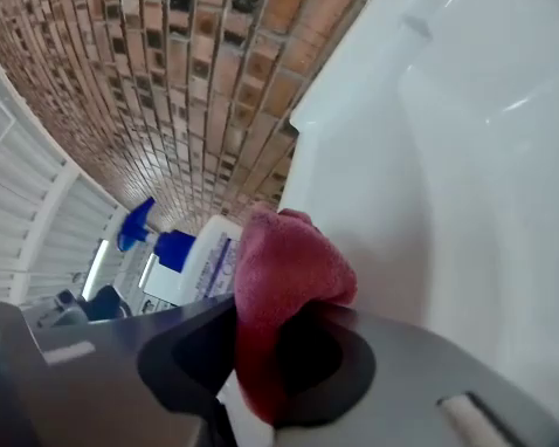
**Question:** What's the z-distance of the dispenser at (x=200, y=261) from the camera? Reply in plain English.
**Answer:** I'd say 4.2 inches.

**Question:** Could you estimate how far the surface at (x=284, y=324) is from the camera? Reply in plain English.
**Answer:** Maybe 3.3 inches.

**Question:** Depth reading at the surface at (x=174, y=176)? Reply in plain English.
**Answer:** Around 31.6 inches.

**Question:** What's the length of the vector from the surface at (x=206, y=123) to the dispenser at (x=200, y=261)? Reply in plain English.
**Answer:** It's about 18.8 inches.

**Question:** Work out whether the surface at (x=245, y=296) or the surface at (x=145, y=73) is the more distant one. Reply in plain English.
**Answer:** The surface at (x=145, y=73), I'd say.

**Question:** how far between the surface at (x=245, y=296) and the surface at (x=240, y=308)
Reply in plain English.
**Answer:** Looks like 0.3 inches.

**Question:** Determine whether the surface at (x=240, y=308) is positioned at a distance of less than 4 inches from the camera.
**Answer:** yes

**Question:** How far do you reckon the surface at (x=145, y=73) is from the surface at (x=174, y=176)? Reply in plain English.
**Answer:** It's about 22.9 inches.

